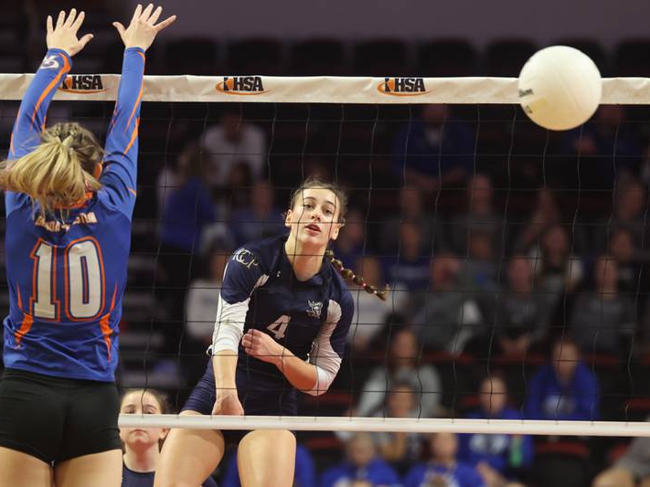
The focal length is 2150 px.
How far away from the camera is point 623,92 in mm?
11612

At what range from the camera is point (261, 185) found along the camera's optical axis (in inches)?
841

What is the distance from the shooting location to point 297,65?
79.1ft

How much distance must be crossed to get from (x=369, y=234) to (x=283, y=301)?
10.9m

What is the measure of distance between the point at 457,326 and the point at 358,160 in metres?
4.37

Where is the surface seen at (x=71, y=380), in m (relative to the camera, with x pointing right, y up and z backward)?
(-0.99, -0.54, -8.41)

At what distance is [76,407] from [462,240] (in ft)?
43.2

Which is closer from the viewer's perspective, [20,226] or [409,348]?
[20,226]

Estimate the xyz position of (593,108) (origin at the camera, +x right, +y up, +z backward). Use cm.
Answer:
(132, 66, -1055)

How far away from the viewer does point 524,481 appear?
60.2 ft

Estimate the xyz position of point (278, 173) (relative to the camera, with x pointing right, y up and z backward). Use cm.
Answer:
(-49, 73, -2240)

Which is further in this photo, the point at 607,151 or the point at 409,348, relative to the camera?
the point at 607,151

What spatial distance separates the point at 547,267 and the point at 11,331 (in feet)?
40.2

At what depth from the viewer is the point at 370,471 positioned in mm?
17987

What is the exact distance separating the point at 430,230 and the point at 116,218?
12917mm

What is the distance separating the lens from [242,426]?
1067 centimetres

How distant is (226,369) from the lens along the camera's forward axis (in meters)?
10.5

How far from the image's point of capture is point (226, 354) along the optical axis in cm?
1052

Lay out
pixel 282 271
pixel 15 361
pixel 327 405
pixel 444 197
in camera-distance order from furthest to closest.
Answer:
1. pixel 444 197
2. pixel 327 405
3. pixel 282 271
4. pixel 15 361

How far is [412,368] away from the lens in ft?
63.5

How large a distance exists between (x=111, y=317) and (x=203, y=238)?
1243 centimetres

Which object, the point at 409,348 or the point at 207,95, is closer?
the point at 207,95

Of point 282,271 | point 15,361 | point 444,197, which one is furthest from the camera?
point 444,197
